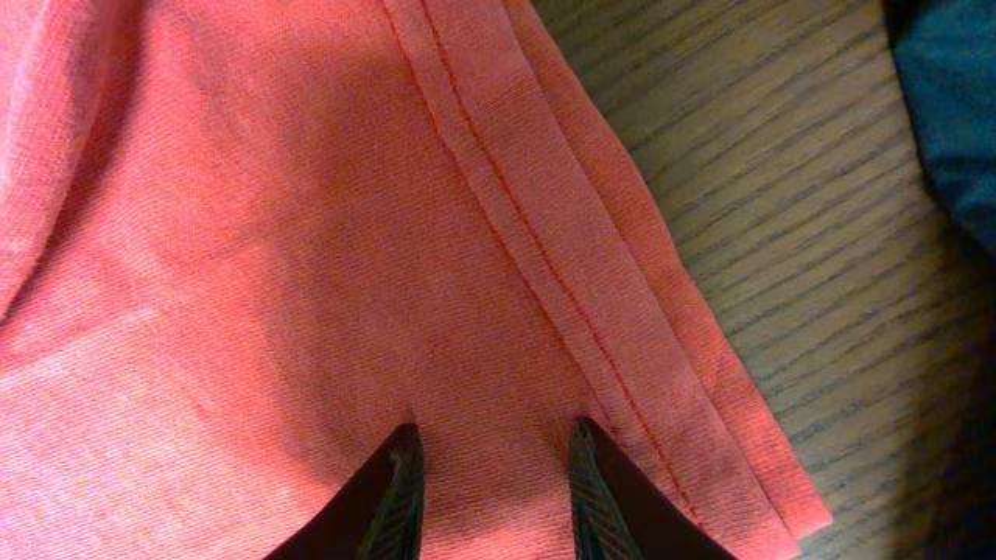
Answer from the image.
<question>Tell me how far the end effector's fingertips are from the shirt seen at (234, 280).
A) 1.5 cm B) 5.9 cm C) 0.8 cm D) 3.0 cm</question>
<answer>B) 5.9 cm</answer>
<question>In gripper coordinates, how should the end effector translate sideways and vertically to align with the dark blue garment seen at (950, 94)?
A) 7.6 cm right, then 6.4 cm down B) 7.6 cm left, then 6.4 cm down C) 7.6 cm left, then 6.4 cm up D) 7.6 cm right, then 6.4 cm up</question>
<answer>D) 7.6 cm right, then 6.4 cm up</answer>
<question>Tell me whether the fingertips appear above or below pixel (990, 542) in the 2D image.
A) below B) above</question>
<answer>B) above</answer>
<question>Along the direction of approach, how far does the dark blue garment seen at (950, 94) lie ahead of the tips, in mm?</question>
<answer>17 mm</answer>
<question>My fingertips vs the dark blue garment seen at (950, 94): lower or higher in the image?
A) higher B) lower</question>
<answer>B) lower</answer>
